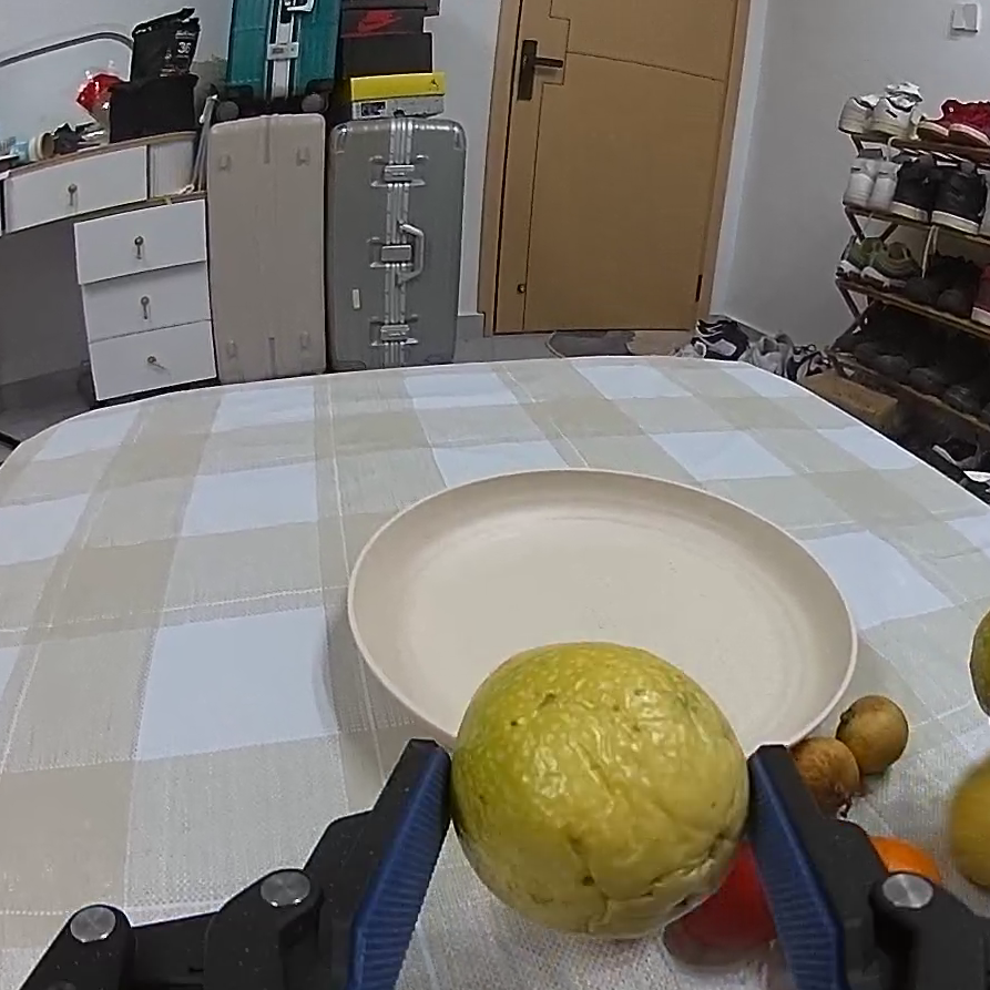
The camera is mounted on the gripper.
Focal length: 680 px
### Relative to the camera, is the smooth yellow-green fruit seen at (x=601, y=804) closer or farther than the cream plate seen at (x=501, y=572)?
closer

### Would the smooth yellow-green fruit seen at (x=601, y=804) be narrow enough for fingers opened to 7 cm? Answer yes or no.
Yes

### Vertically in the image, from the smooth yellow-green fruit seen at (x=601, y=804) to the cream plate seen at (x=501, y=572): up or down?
up

